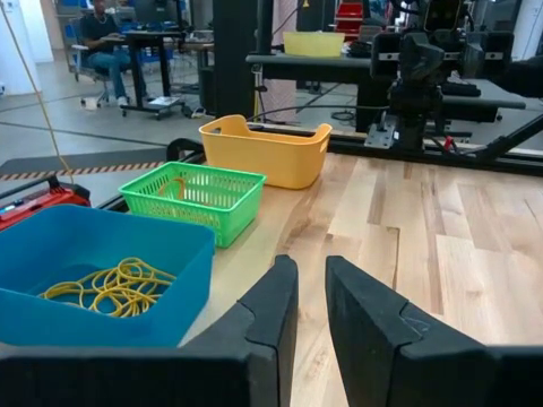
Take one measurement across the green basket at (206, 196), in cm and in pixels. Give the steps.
Real size ≈ 16.4 cm
Edge pixels: (119, 191), (256, 213)
Apparent size = √((256 − 119)² + (213 − 191)²) = 139 px
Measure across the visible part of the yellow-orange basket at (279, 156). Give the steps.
Real size ≈ 19.1 cm
Edge pixels: (203, 146), (324, 157)
Apparent size = √((324 − 203)² + (157 − 146)²) = 121 px
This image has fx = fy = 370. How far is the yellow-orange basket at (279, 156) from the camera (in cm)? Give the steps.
Distance = focal length × real size / apparent size = 370 × 19.1 / 121 = 58.4 cm
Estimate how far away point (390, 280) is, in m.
0.38
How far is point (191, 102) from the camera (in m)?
4.79
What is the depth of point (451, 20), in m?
0.51
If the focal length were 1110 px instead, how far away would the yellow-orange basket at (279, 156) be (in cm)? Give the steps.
Distance = focal length × real size / apparent size = 1110 × 19.1 / 121 = 175.2 cm
